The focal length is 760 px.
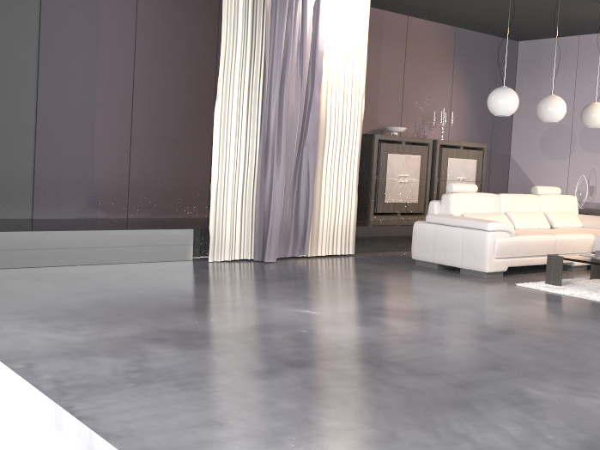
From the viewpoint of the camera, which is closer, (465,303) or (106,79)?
(465,303)

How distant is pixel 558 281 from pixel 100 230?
4065mm

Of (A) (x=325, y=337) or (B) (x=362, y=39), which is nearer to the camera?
(A) (x=325, y=337)

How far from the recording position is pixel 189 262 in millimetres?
7034

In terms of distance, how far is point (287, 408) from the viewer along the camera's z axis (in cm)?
311

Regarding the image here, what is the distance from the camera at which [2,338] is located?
3881 millimetres

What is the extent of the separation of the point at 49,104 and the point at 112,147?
0.77 meters

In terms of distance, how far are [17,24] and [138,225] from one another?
2.17 m

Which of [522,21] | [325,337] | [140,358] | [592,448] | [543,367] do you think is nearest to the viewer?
[592,448]

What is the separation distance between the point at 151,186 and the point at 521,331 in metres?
4.36

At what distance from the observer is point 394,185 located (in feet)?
31.8

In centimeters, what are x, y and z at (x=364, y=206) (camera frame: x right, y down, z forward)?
(80, -23, 957)

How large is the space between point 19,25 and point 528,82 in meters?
7.68

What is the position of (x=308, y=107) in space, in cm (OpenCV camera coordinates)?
(9, -118, 760)

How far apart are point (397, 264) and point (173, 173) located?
8.36ft

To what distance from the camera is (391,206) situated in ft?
31.8

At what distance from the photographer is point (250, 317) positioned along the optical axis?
15.7 feet

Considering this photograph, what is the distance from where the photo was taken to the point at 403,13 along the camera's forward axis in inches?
393

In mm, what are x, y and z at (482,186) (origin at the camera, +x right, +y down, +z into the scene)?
(2584, -544, 10872)

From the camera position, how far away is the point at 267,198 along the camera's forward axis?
23.9 ft

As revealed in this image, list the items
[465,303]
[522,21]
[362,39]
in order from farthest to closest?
[522,21]
[362,39]
[465,303]

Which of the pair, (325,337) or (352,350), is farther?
(325,337)

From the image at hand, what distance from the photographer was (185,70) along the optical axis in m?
8.05
